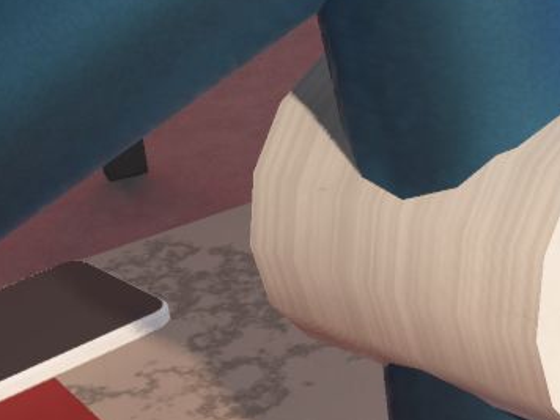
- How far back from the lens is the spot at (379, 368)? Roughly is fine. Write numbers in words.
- six hundred eighty-nine millimetres
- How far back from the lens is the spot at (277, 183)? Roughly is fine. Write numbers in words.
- four hundred eighty-two millimetres
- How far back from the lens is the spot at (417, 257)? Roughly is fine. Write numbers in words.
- four hundred forty-nine millimetres
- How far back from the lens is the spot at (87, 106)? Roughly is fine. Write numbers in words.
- four hundred thirty-three millimetres
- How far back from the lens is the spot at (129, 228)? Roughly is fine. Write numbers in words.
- two thousand four hundred twenty-eight millimetres
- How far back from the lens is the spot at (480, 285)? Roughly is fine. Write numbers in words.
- four hundred thirty-five millimetres
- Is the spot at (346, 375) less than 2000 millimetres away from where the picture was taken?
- yes
